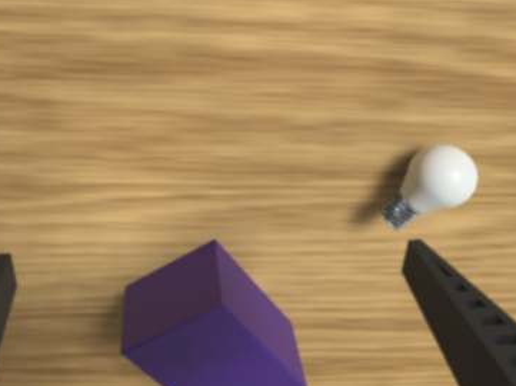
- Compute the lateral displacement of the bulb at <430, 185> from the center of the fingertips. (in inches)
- Right 3.3 inches
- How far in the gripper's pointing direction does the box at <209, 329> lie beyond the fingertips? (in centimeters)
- 4.4 centimeters
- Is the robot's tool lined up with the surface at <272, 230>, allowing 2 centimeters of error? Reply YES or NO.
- NO
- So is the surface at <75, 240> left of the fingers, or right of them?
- Left
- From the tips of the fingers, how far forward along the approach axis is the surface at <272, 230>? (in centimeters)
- 7.8 centimeters
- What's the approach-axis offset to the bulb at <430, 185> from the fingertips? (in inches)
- 2.2 inches
